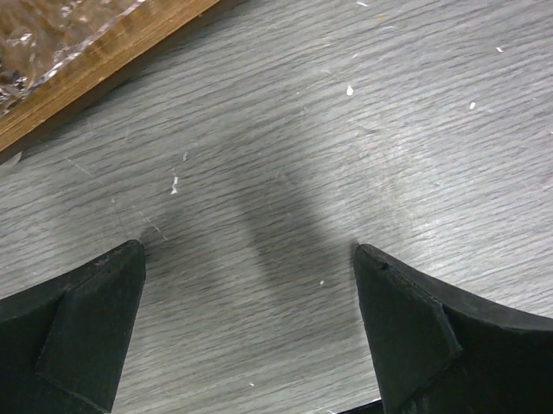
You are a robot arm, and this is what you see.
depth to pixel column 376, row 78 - 6 in
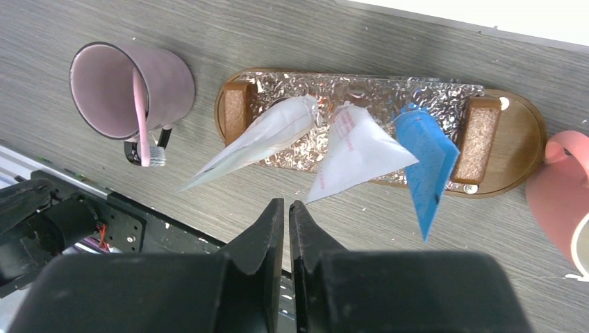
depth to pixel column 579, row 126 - 10 in
